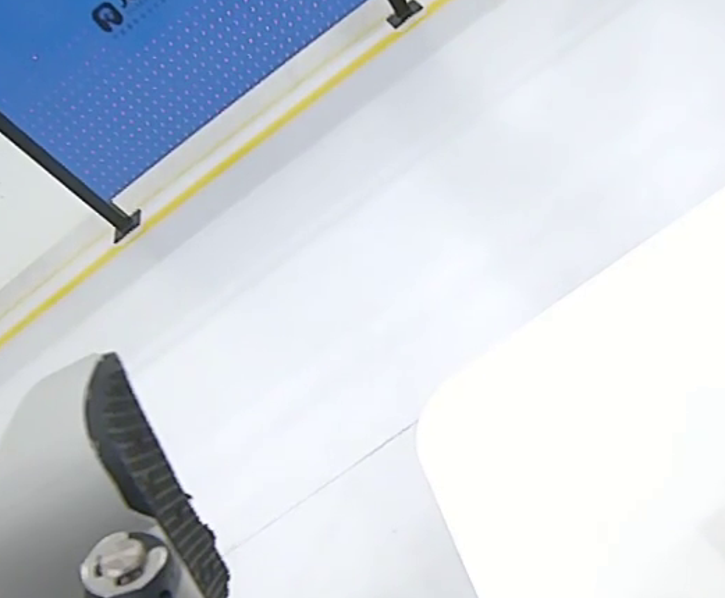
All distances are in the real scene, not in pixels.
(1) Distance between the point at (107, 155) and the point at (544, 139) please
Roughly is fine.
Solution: roughly 180 centimeters
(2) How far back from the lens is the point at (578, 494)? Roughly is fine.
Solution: roughly 34 centimeters
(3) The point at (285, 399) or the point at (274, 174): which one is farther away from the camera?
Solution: the point at (274, 174)
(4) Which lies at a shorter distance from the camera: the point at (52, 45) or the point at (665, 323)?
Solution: the point at (665, 323)
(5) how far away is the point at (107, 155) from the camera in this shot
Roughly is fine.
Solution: roughly 282 centimeters
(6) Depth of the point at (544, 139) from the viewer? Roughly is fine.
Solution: roughly 175 centimeters
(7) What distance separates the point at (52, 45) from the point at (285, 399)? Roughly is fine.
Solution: roughly 167 centimeters
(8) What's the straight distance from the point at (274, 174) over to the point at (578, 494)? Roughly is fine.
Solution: roughly 224 centimeters
